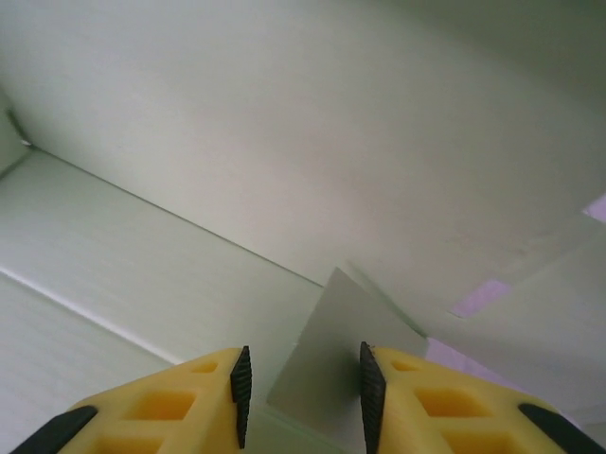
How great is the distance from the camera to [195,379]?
0.073m

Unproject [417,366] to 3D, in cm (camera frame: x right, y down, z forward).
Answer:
(2.5, 2.9, 7.7)

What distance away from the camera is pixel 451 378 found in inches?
2.83

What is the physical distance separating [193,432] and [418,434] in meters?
0.034

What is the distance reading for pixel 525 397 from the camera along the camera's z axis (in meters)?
0.065

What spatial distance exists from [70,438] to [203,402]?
0.020m

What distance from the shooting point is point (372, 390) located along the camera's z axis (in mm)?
79

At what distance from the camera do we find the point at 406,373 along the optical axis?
0.074 meters

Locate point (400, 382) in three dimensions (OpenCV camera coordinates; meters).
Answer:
(0.019, 0.029, 0.070)

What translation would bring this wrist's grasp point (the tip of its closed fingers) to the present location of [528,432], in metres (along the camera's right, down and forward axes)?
(0.033, -0.004, -0.038)

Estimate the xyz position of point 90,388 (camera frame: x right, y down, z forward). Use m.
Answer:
(-0.070, 0.054, 0.123)

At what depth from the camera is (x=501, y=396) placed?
6.5 cm

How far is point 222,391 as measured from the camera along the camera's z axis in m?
0.070

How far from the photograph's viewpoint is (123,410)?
6.3cm

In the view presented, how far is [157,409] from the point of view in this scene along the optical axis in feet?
0.235

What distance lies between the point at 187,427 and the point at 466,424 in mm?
44
